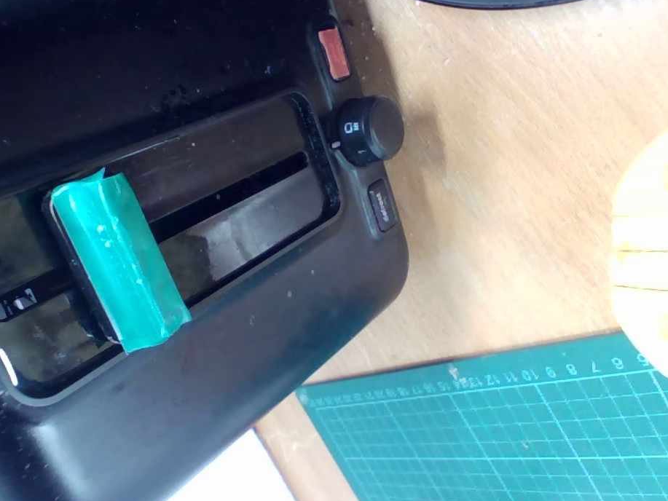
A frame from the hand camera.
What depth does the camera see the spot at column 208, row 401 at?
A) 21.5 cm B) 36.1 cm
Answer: A
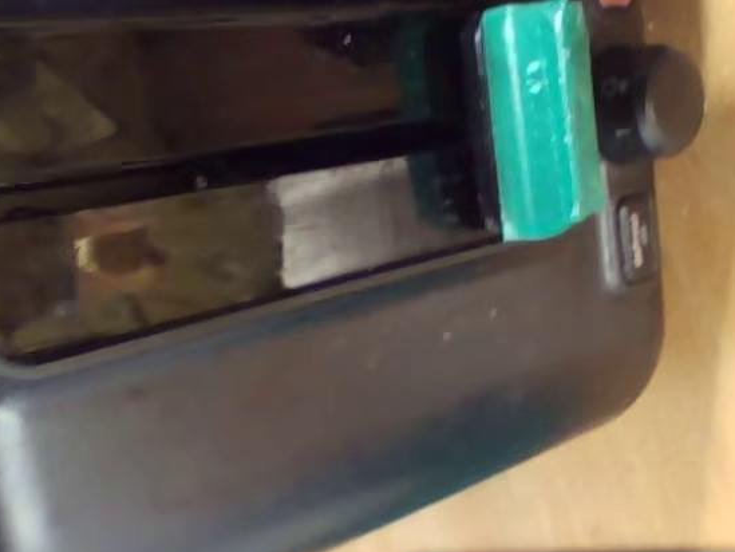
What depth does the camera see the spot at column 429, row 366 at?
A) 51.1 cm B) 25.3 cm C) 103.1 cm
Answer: B
